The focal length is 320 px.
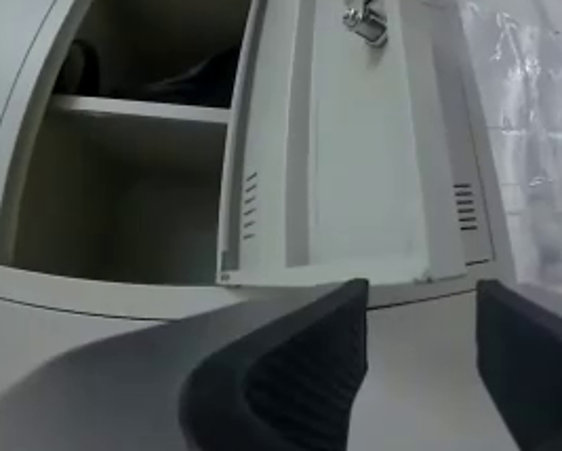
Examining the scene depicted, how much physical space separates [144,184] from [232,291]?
14.97 inches

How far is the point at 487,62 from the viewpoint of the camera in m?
0.48

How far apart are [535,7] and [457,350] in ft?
5.94

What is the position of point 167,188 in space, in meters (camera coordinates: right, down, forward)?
(-0.207, -0.060, 0.615)

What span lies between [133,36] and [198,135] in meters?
0.26

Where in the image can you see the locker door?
[375, 144]

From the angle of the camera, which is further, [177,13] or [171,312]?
[177,13]

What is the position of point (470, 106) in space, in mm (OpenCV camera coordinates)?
(263, -165, 374)

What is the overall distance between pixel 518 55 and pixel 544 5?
4.276 ft

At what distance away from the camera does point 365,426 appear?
0.31 m

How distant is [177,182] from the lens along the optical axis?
610mm

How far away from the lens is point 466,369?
317 mm

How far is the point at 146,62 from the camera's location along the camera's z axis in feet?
1.84

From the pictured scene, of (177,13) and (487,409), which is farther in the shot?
(177,13)

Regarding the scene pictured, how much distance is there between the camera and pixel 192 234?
2.046 ft

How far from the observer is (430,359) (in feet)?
1.05

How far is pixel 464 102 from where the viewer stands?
0.37m
